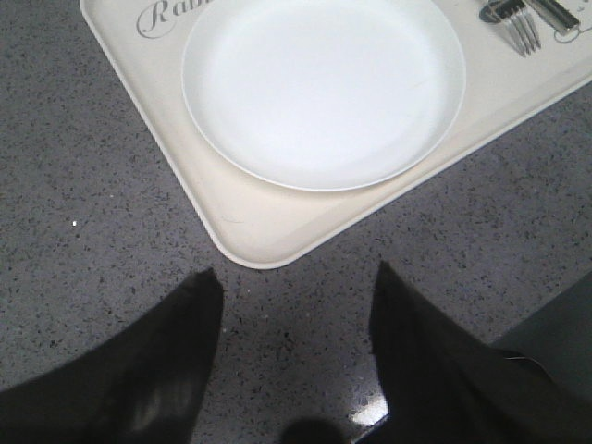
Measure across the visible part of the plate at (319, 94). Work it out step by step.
Actual size ~ 18.0 cm
Opposite edges: (184, 95), (462, 95)
Size in the image = 462 - 184 = 278 px
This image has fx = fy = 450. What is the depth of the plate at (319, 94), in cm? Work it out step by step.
Distance from the camera = focal length * actual size / size in the image = 450 * 18.0 / 278 = 29.1 cm
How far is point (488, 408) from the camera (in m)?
0.068
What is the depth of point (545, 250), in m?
0.268
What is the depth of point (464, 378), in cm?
7.4
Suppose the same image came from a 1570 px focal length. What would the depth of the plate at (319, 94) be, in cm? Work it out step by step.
Distance from the camera = focal length * actual size / size in the image = 1570 * 18.0 / 278 = 101.7 cm
